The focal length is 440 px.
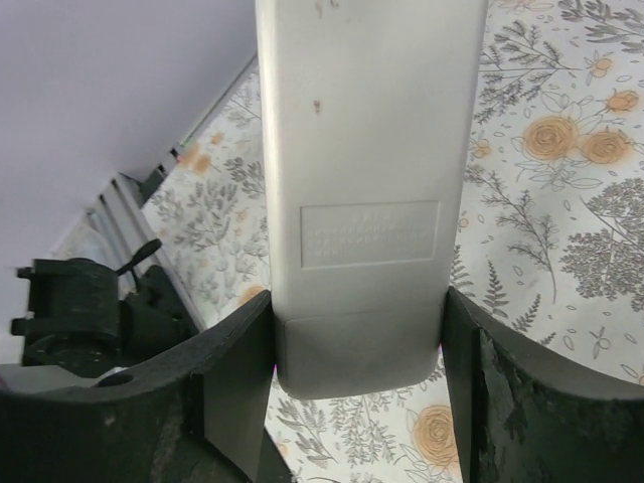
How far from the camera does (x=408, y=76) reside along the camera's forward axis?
0.329 feet

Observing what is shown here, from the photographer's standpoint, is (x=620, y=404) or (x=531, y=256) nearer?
(x=620, y=404)

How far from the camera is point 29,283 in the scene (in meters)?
0.365

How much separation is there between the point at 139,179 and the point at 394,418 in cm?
54.7

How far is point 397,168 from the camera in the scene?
0.108 metres

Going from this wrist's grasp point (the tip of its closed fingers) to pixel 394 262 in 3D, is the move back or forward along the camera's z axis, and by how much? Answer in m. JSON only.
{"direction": "back", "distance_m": 0.030}

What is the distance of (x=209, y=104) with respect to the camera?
66.1cm

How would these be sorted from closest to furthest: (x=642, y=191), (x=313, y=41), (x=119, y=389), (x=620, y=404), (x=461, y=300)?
1. (x=620, y=404)
2. (x=119, y=389)
3. (x=313, y=41)
4. (x=461, y=300)
5. (x=642, y=191)

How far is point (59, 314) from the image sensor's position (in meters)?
0.357

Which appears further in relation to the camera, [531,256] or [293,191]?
[531,256]

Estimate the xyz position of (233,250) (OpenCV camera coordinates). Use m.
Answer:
(-0.093, 0.009, 0.476)

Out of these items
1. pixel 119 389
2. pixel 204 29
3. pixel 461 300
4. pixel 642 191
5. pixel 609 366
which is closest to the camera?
pixel 119 389

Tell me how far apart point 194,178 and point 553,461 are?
548mm

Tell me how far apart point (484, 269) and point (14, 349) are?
359mm

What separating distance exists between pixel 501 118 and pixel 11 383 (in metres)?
0.454

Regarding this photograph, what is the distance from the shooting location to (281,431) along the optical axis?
14.48 inches

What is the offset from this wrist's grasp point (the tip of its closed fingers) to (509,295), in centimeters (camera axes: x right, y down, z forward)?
(12.2, 1.9, 15.3)

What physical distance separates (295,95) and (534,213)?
0.879ft

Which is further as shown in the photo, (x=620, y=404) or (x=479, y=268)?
(x=479, y=268)

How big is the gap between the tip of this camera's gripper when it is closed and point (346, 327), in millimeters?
25

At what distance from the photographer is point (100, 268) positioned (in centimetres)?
40.0

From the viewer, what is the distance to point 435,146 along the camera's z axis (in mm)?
107

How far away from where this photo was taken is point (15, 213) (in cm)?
63.1

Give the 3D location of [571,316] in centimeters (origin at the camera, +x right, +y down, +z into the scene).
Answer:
(16.6, 5.0, 27.5)

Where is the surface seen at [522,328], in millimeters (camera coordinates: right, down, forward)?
(139, 60, 289)

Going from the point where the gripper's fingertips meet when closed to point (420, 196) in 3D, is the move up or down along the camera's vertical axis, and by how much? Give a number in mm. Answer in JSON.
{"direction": "up", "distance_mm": 32}

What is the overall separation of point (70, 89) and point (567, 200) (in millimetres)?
585
